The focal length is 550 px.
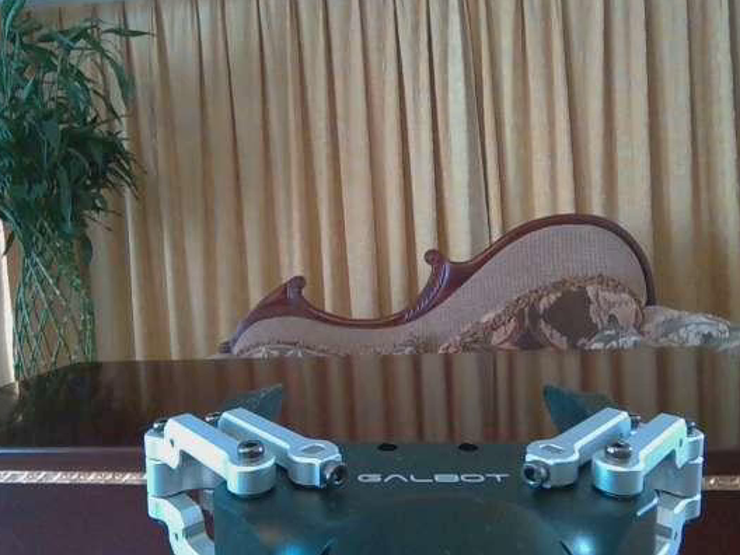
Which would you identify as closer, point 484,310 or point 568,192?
point 484,310

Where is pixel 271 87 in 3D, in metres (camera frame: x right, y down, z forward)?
(-0.494, -0.955, 2.753)

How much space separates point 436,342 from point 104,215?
6.460 feet

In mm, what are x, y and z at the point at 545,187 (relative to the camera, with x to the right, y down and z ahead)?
(842, -433, 2586)

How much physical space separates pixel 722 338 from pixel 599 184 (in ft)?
4.437

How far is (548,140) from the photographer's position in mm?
2570

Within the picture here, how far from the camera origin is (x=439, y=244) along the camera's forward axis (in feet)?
8.632

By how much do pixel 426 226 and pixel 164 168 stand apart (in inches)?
55.11

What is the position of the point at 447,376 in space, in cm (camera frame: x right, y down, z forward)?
(11.6, 14.6, 81.2)

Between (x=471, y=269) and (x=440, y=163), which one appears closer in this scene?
(x=471, y=269)

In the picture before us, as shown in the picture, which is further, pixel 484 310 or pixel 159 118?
pixel 159 118

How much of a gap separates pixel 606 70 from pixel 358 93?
1.177 metres

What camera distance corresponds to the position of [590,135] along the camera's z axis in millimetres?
2524

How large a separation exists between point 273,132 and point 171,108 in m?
0.565

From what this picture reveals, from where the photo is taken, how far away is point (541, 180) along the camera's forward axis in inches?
102.06

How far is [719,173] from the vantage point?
241.5 cm

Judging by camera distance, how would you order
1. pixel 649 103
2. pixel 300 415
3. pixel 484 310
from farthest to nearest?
1. pixel 649 103
2. pixel 484 310
3. pixel 300 415

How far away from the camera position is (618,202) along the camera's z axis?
2.532 meters

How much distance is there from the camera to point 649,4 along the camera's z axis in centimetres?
245.8

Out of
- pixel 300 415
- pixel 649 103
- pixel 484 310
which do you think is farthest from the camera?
pixel 649 103

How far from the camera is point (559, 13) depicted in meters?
2.520

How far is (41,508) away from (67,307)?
1.843 m

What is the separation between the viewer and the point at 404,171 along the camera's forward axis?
104.85 inches
